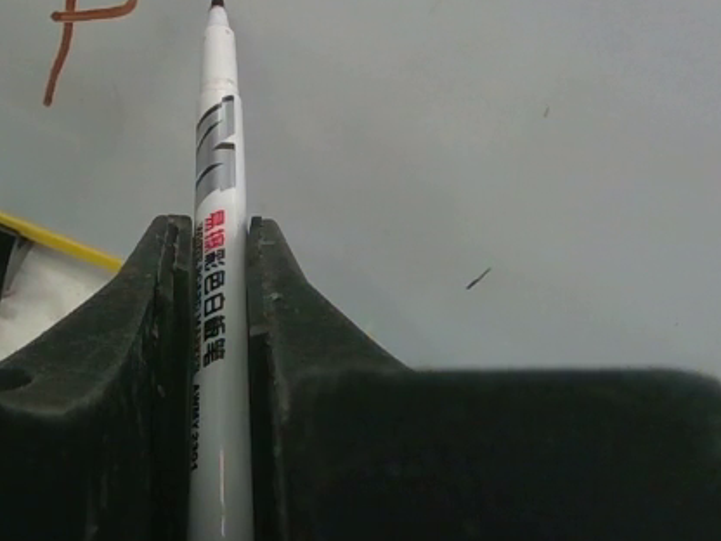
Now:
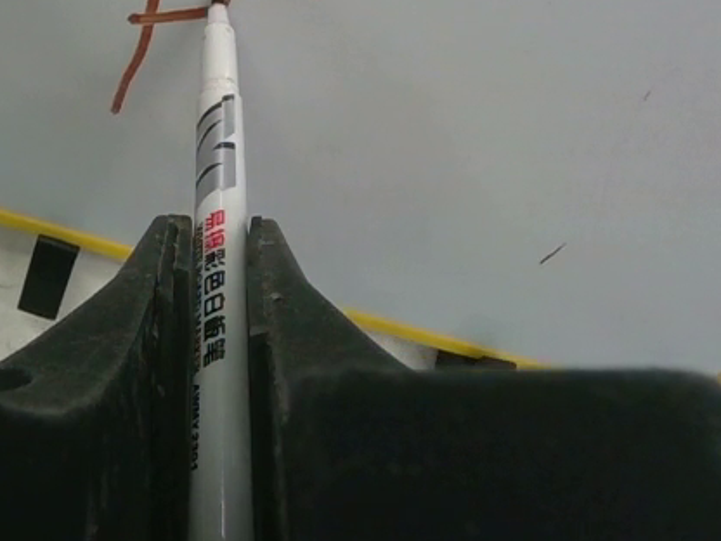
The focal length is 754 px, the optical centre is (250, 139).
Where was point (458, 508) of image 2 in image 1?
on the gripper
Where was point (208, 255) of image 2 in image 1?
on the gripper
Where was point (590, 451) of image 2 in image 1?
on the gripper
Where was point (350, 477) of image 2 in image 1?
on the gripper
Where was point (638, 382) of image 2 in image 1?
on the gripper
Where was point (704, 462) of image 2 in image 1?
on the gripper
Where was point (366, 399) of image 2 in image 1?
on the gripper
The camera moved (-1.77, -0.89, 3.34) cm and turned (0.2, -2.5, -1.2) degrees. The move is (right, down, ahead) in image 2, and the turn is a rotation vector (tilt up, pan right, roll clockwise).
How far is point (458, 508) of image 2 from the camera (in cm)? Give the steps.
Match in image 1: it moves with the camera, so can't triangulate
Estimated depth ~ 3.1 cm
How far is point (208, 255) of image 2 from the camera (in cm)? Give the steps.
Match in image 1: it moves with the camera, so can't triangulate
Estimated depth ~ 13.3 cm
